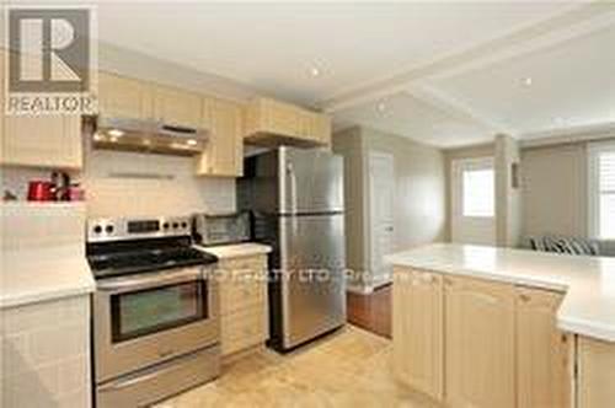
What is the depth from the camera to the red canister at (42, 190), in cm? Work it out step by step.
Edge pixels: (27, 193), (54, 193)
True size across the view ≈ 17.0 cm
Apparent size = 54 - 27 = 27 px
Focal length ≈ 360 px
Depth = focal length × true size / apparent size = 360 × 17.0 / 27 = 226.7 cm
